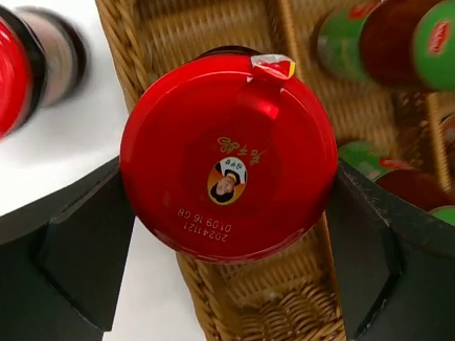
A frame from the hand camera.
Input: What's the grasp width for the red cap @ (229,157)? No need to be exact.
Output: approx. 6 cm
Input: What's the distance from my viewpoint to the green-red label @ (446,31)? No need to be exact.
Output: approx. 17 cm
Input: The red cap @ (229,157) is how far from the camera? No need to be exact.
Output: approx. 12 cm
